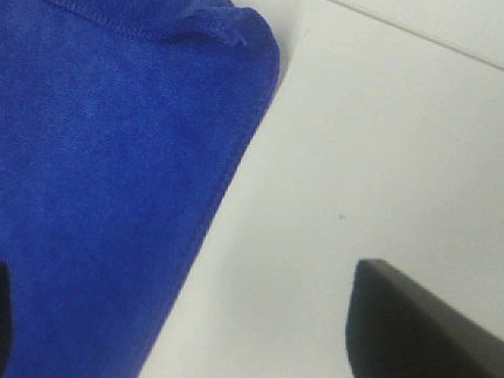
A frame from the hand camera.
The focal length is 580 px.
Q1. Relative to the TCP, is the royal-blue towel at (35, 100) off to the right? Write 1 for yes and 0 for no.
A1. 0

Q2. What's the remaining forward stroke to the royal-blue towel?
A2. 170 mm.

